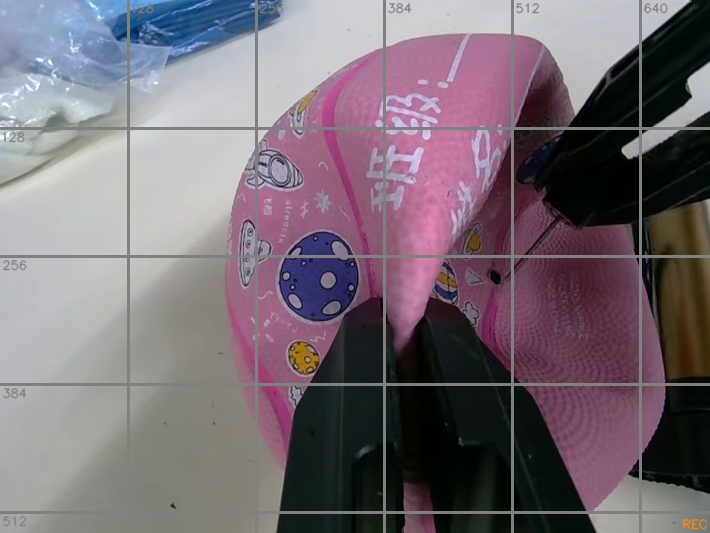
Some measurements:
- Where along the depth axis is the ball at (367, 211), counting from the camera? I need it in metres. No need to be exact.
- approx. 0.09 m
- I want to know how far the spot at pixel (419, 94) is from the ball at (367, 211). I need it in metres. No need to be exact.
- approx. 0.03 m
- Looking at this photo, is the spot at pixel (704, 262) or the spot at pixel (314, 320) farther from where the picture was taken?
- the spot at pixel (704, 262)
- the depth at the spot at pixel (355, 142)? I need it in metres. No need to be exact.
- approx. 0.09 m
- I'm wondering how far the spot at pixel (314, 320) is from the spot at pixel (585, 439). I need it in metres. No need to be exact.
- approx. 0.08 m
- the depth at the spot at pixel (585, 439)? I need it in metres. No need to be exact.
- approx. 0.11 m
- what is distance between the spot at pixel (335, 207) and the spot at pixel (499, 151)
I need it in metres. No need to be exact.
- approx. 0.04 m
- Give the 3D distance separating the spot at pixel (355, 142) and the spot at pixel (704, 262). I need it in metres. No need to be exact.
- approx. 0.20 m
